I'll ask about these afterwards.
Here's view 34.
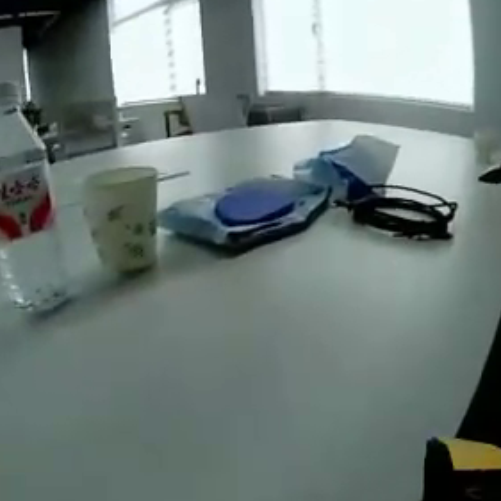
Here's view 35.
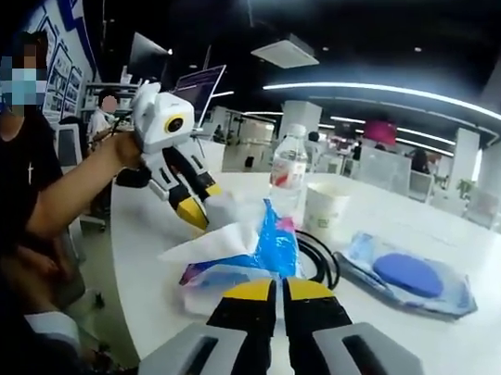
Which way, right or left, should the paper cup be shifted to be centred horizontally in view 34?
right
